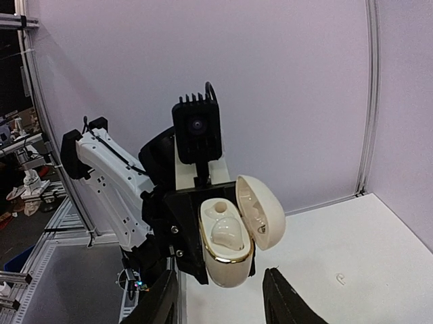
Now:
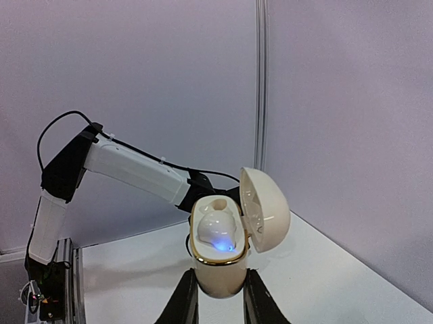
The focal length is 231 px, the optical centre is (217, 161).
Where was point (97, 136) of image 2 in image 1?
moved
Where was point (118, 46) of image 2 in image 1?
[230, 33]
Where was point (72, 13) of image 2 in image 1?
[175, 0]
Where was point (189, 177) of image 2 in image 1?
moved
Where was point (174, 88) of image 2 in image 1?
[291, 79]
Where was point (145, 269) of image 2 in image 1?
hidden
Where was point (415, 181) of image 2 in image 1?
out of view
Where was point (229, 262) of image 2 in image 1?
moved
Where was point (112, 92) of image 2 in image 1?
[227, 82]
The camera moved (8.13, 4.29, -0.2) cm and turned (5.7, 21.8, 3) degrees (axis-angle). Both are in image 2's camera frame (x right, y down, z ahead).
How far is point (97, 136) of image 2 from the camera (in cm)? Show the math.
In image 1: it moved, so can't triangulate
Estimated depth ≈ 34.2 cm
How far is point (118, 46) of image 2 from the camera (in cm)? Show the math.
In image 1: (230, 33)
Lens distortion: too large to triangulate
Estimated depth ≈ 53.6 cm
